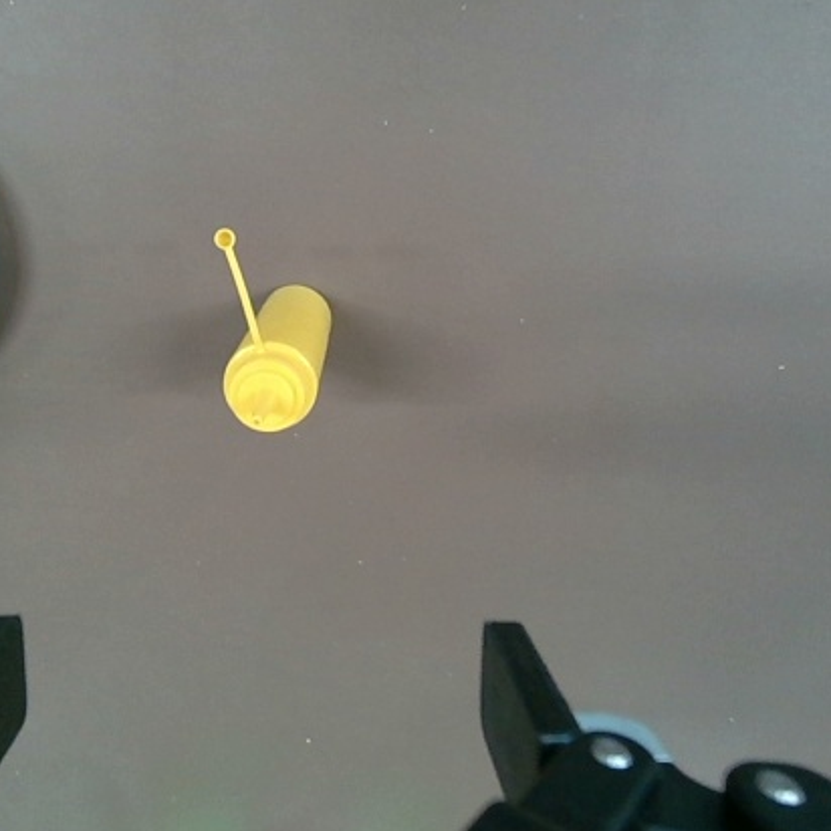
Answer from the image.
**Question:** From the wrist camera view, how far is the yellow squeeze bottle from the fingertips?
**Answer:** Around 0.223 metres.

